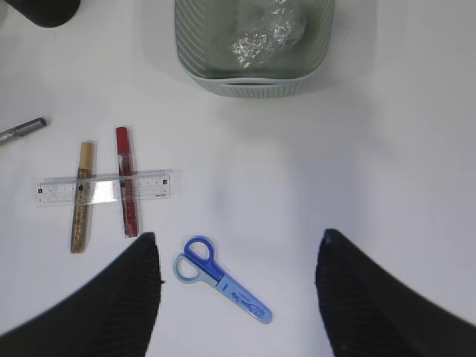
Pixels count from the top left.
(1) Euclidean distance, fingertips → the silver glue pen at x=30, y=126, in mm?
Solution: 425 millimetres.
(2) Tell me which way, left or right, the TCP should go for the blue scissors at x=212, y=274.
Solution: Left.
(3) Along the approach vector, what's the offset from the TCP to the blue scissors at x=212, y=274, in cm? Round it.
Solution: 22 centimetres.
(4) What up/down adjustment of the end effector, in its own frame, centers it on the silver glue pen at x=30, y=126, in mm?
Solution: 72 millimetres down.
